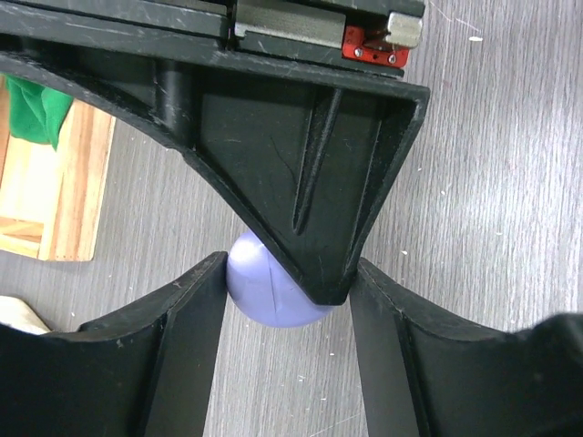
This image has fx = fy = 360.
<question>What's the fingertip-to-target distance if the target is the lavender charging case at (269,299)? Measure in centimetres.</question>
<answer>2.1</answer>
